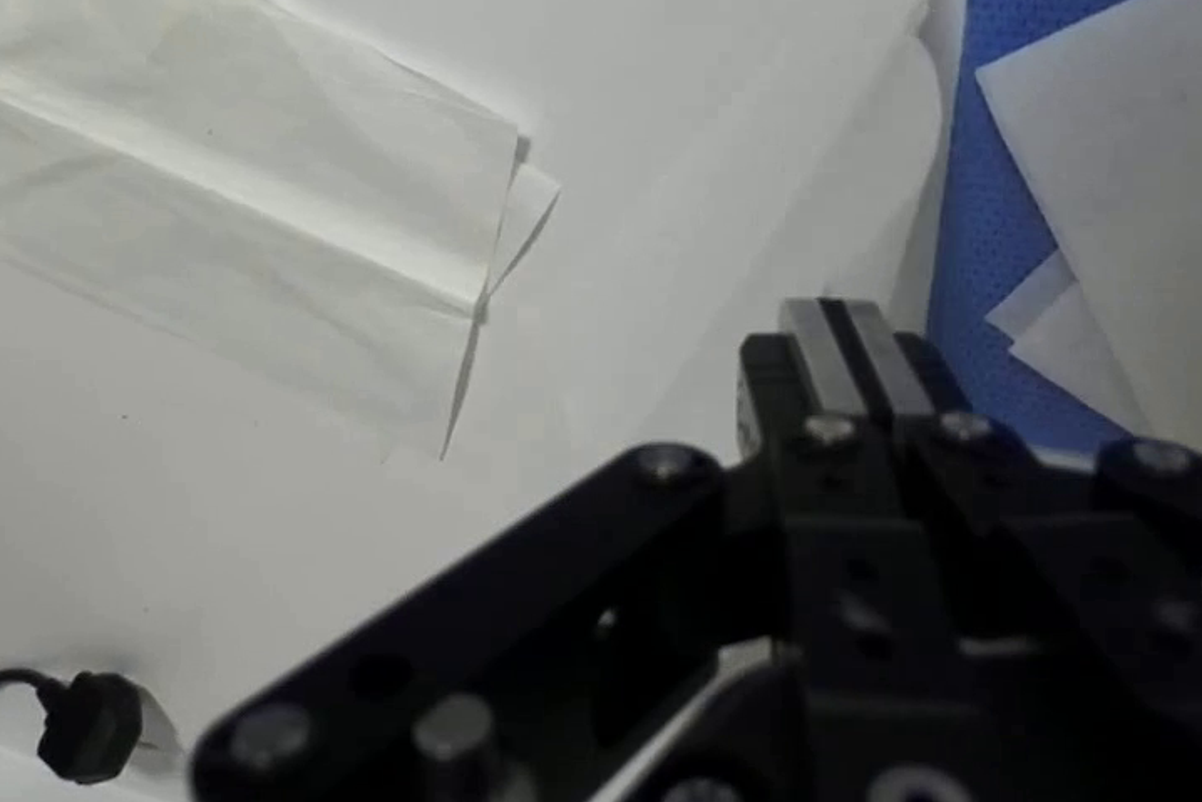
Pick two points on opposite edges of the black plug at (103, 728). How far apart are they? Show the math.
Physical span ≈ 4.9 cm
Opposite edges: (44, 728), (141, 728)
Span in the image = 141 - 44 = 97 px
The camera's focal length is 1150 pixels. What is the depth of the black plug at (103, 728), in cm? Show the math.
Depth = focal length * physical span / span in the image = 1150 * 4.9 / 97 = 58.1 cm
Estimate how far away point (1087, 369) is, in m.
0.311
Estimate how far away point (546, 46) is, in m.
0.328
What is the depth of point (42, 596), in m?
0.566
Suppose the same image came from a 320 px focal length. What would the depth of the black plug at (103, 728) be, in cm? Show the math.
Depth = focal length * physical span / span in the image = 320 * 4.9 / 97 = 16.2 cm
